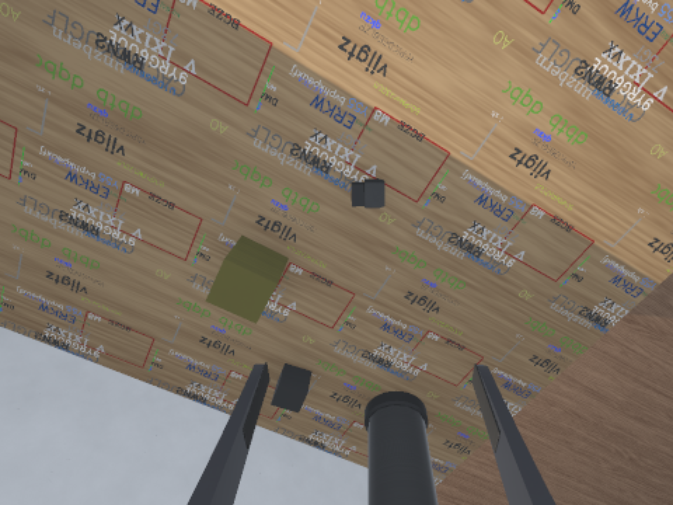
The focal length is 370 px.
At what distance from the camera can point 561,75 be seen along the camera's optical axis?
32.4 cm

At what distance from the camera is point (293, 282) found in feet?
1.463

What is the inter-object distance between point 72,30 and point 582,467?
8.001 feet

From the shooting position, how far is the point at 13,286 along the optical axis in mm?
480

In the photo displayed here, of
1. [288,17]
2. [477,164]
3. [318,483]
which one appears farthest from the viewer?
[318,483]

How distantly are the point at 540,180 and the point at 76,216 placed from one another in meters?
0.503

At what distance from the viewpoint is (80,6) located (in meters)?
0.336

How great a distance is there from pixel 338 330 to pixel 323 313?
1.26 inches

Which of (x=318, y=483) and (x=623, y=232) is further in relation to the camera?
(x=318, y=483)

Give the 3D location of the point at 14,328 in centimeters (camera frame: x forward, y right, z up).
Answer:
(51.2, -42.0, -10.0)

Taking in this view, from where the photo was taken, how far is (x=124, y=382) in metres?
0.644

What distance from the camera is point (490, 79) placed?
331 mm

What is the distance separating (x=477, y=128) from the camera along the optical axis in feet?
1.151

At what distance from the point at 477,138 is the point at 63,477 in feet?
2.157

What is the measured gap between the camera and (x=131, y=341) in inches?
19.96

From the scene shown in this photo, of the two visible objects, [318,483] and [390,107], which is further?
[318,483]

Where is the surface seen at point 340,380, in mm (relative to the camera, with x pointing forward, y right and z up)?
(512, 7, -178)

